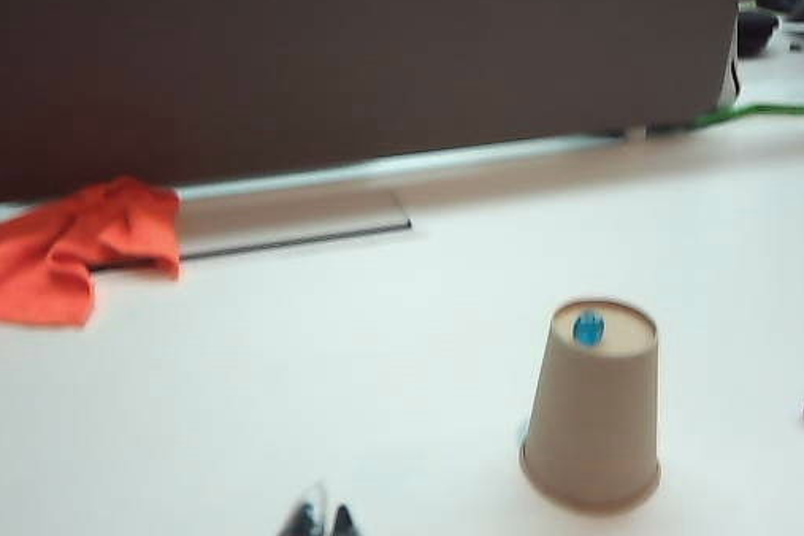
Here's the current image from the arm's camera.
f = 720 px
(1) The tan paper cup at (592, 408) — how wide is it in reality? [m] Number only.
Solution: 0.065
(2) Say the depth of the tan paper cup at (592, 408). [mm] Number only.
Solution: 356
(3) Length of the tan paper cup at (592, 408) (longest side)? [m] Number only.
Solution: 0.110
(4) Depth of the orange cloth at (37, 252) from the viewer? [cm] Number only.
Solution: 62.2
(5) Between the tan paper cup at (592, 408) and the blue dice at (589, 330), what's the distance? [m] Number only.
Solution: 0.038
